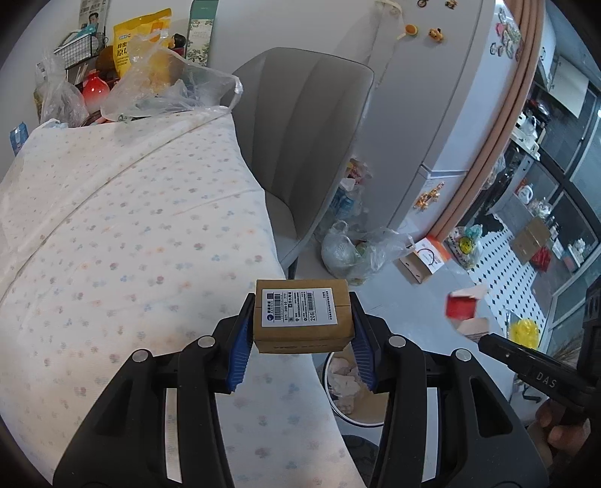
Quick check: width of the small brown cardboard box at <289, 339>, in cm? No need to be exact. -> 5
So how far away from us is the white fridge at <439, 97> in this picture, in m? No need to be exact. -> 0.61
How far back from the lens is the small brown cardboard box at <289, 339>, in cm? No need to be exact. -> 10
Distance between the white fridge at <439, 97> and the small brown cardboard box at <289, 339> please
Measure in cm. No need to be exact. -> 92
